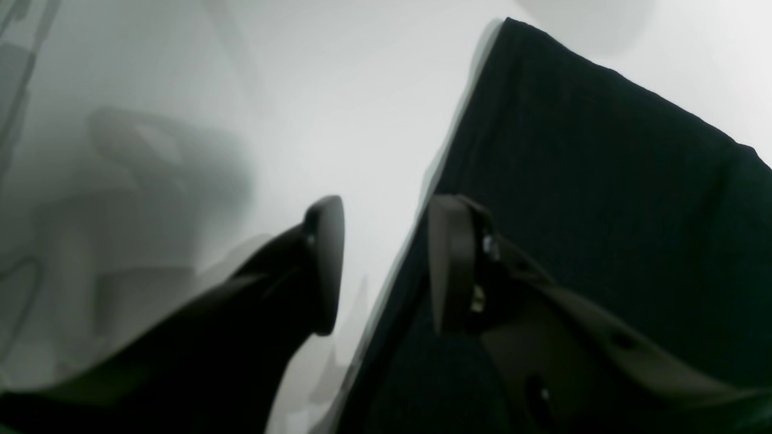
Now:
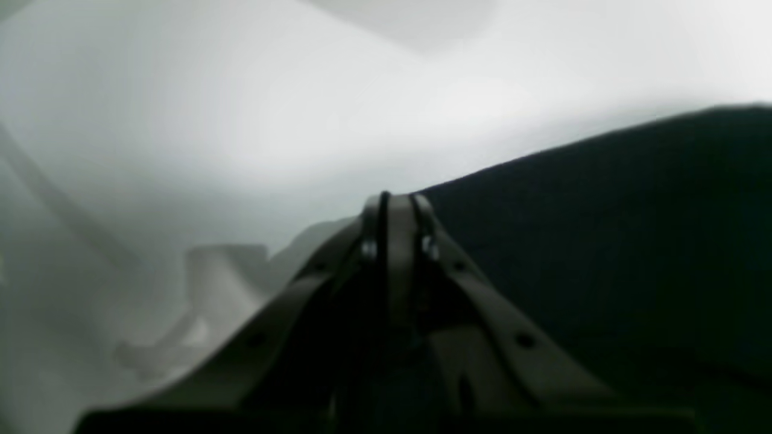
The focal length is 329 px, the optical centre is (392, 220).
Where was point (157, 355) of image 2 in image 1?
[236, 205]
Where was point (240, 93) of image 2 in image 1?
[417, 20]
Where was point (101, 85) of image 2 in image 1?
out of view
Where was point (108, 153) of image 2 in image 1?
[285, 17]
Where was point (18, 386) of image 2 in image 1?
[78, 179]
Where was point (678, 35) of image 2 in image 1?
[762, 121]
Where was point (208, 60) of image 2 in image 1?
out of view
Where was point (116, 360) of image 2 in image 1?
[194, 192]
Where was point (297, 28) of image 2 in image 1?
out of view
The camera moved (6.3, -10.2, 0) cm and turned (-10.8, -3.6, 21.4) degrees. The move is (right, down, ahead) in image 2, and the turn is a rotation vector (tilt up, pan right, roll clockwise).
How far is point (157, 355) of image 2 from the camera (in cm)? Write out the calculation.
Match in image 1: (236, 205)
Lens distortion: small
With the camera's turn undone = (236, 205) rotated by (10.8, 3.6, -21.4) degrees = (253, 198)
Shift in y = 198 - 355 = -157 px
Pixels from centre = 198 - 220 = -22 px
Depth = (focal length * move down - pixels from centre * move ahead) / shift = (329 * (-10.2) - (-22) * 0) / (-157) = (-3355.8 - 0) / (-157) = -3355.8 / (-157) = 21.4 cm
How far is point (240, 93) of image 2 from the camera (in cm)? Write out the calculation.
Match in image 1: (417, 20)
Lens distortion: small
With the camera's turn undone = (417, 20) rotated by (10.8, 3.6, -21.4) degrees = (344, -74)
Shift in y = -74 - 93 = -167 px
Pixels from centre = -74 - 220 = -294 px
Depth = (focal length * move down - pixels from centre * move ahead) / shift = (329 * (-10.2) - (-294) * 0) / (-167) = (-3355.8 - 0) / (-167) = -3355.8 / (-167) = 20.1 cm
